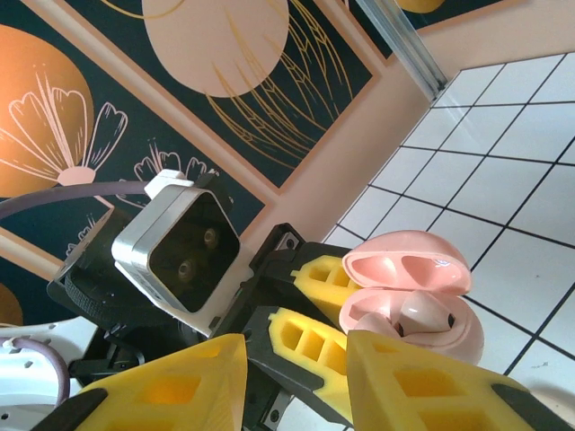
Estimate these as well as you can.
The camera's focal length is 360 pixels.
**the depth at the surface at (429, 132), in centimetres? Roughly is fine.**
66 centimetres.

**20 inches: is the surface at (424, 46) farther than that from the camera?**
Yes.

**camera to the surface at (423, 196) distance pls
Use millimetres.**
569 millimetres.

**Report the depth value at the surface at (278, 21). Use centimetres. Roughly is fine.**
65 centimetres.

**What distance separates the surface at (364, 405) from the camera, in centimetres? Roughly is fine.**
7 centimetres.

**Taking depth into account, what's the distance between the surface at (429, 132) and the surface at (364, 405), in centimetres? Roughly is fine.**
67 centimetres.

